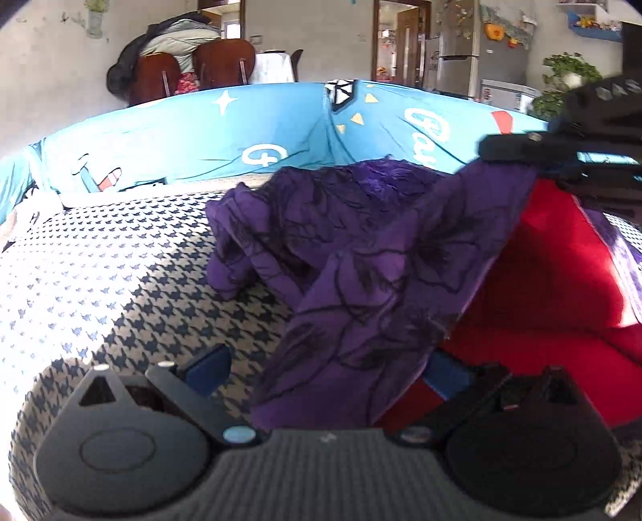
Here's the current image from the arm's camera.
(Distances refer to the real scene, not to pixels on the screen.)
A straight line from the point at <386, 143> to the point at <553, 94> would be one hundred seventy-five centimetres long.
A straight line from the point at <259, 345> to the point at <312, 29> would be four hundred thirty centimetres long.
A straight line from the point at <305, 234> to the point at <276, 67> would be one hundred eighty-seven centimetres long.
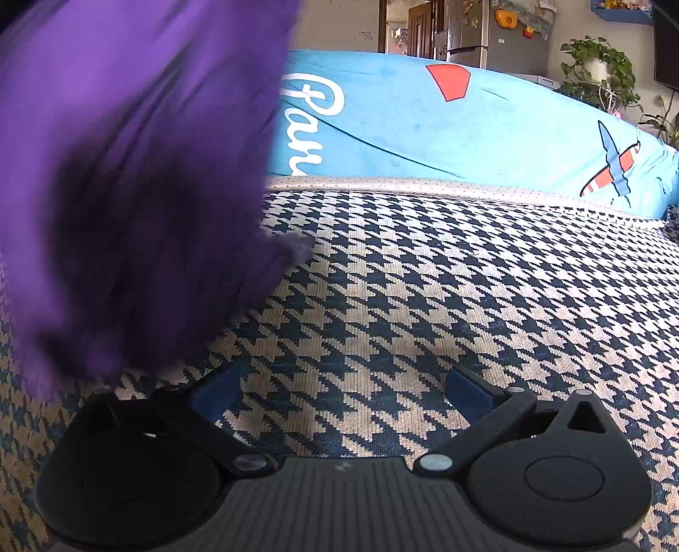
A straight line from the point at <486, 147> to the point at <348, 29> would be three hundred eighty-five centimetres long.
A straight line from the point at <312, 23> to the point at <368, 29> would be sixty-eight centimetres long.
A straight line from the point at <548, 107> to the point at <469, 161> would be nineteen centimetres long.
